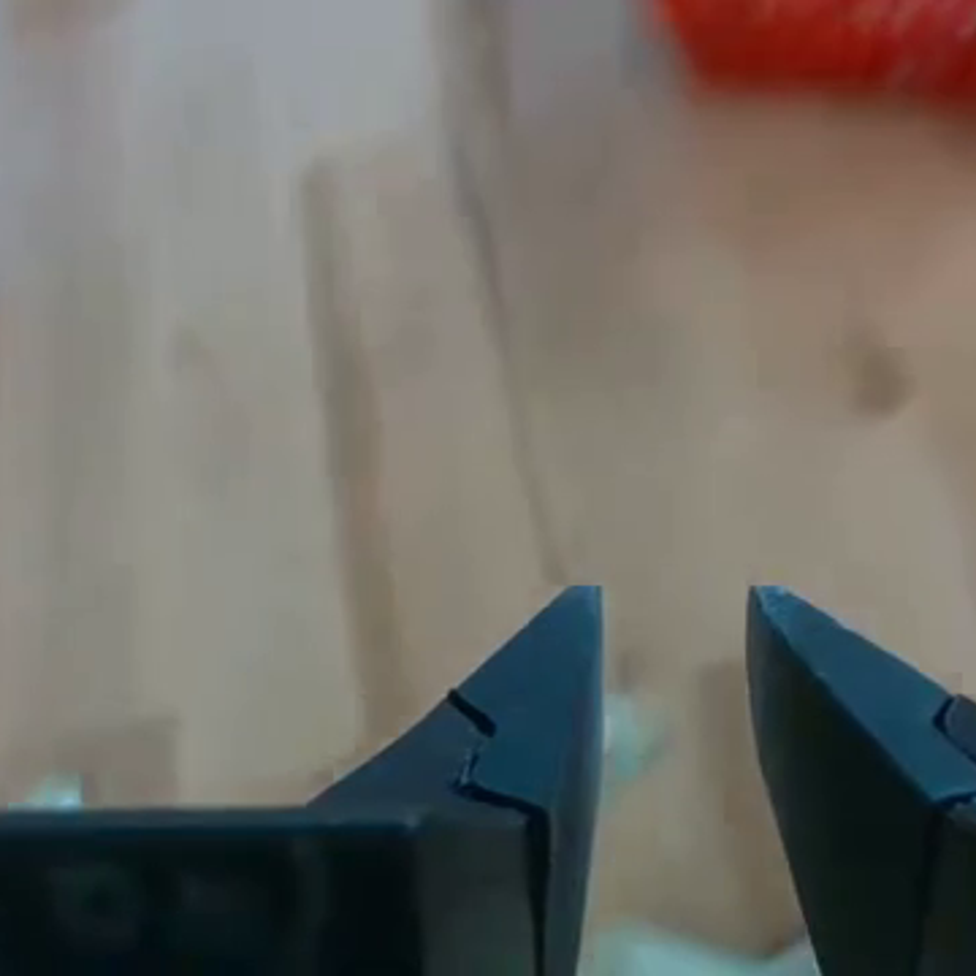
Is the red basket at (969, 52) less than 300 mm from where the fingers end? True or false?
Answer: true
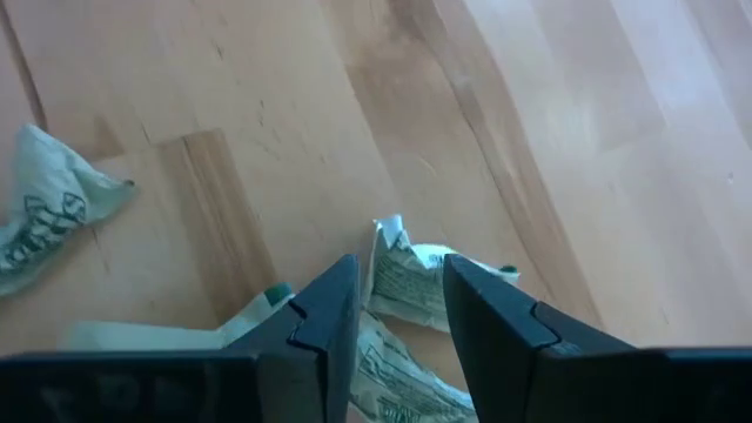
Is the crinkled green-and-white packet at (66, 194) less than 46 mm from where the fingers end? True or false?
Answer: false
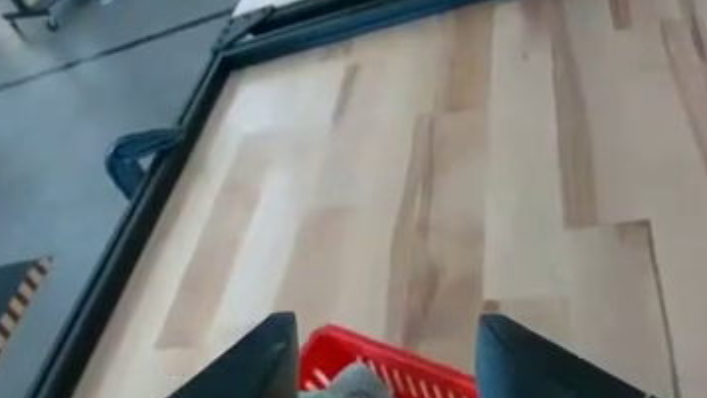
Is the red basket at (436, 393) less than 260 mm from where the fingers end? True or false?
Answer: true
